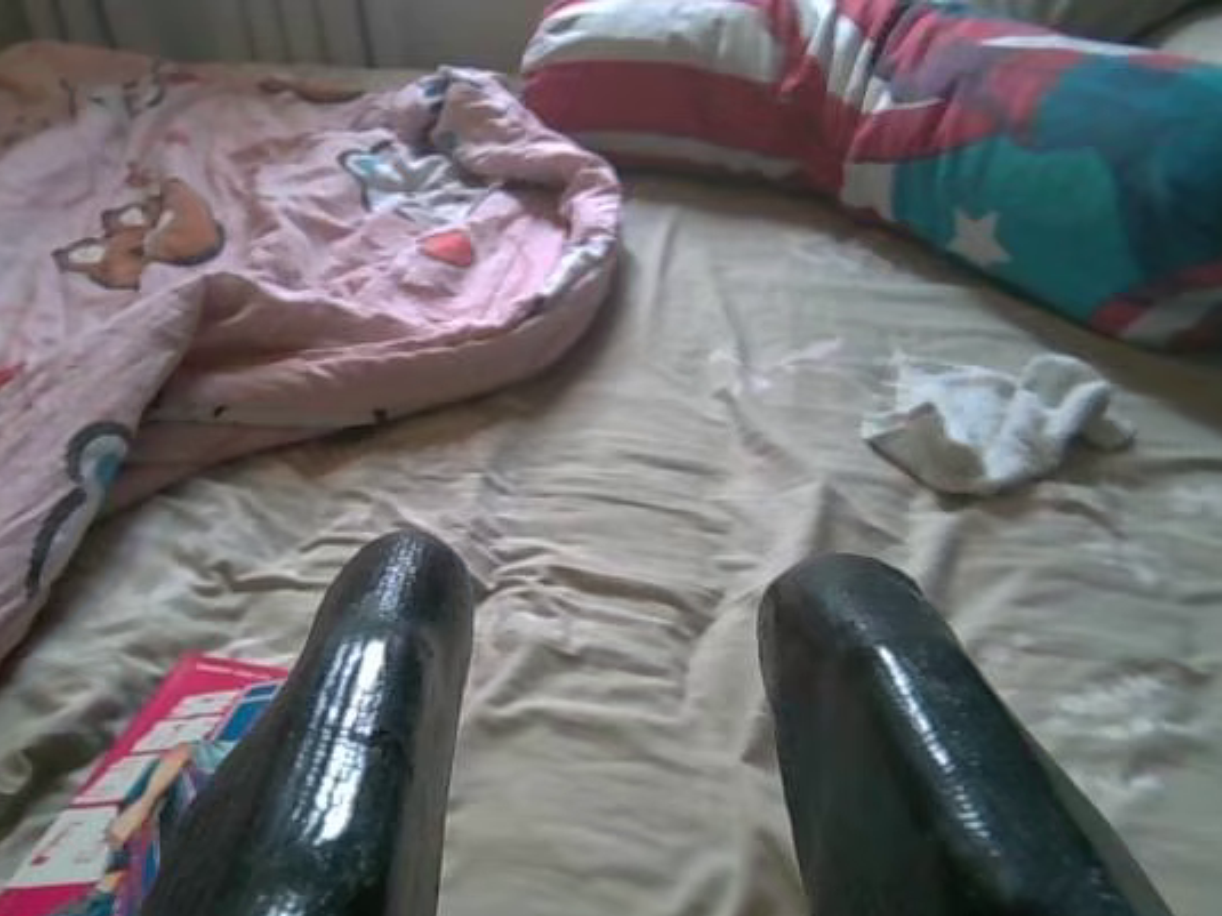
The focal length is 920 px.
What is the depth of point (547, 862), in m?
0.450
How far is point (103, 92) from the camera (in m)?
1.248
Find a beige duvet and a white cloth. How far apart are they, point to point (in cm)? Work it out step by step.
Beige duvet: pixel (626, 496), depth ≈ 66.9 cm
White cloth: pixel (967, 428), depth ≈ 68.7 cm
Offset across the image ≈ 26.4 cm
Depth offset = 68.7 − 66.9 = 1.8 cm
Distance = √(offset across the image² + depth offset²) = √(26.4² + 1.8²) = 26.5 cm
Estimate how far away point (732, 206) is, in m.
0.999
